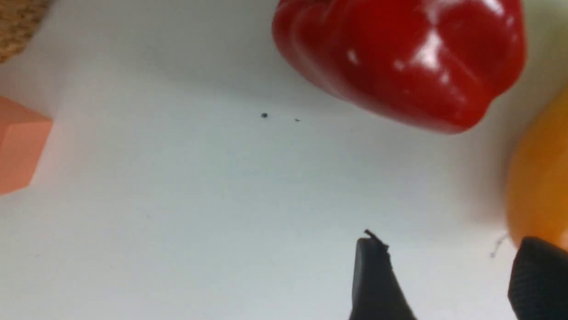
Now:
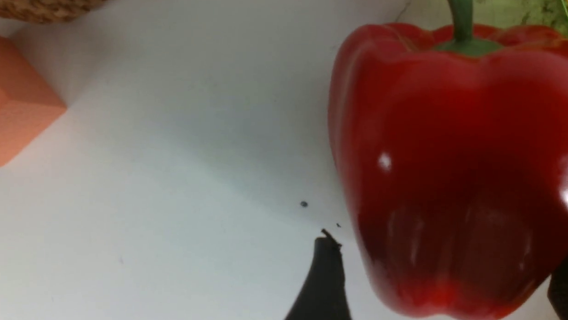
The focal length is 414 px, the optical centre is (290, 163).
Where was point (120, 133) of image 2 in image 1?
[103, 121]
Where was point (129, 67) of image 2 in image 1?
[85, 66]
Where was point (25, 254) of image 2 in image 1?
[77, 244]
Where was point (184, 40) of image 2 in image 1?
[116, 25]
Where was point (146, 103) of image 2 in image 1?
[111, 89]
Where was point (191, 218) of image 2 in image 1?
[189, 163]
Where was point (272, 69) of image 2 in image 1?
[197, 17]
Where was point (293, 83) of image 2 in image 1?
[219, 21]
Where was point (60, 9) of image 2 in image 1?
[10, 43]
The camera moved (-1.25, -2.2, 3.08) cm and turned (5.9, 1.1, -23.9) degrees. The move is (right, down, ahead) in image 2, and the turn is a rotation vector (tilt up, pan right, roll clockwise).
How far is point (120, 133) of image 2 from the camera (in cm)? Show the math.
Match in image 1: (103, 121)
Lens distortion: small
Without the rotation = (103, 121) rotated by (-5.9, -1.1, 23.9) degrees = (121, 89)
Parallax in y = 89 − 133 = -44 px
Pixels from centre = 89 − 163 = -74 px
Depth = (focal length × move down − pixels from centre × move ahead) ÷ parallax = (414 × (-2.2) − (-74) × 3.08) ÷ (-44) = (-910.8 − (-227.92)) ÷ (-44) = -682.88 ÷ (-44) = 15.5 cm
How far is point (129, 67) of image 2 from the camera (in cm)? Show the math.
Match in image 1: (85, 66)
Lens distortion: small
Without the rotation = (85, 66) rotated by (-5.9, -1.1, 23.9) degrees = (129, 34)
Parallax in y = 34 − 67 = -33 px
Pixels from centre = 34 − 163 = -129 px
Depth = (focal length × move down − pixels from centre × move ahead) ÷ parallax = (414 × (-2.2) − (-129) × 3.08) ÷ (-33) = (-910.8 − (-397.32)) ÷ (-33) = -513.48 ÷ (-33) = 15.6 cm
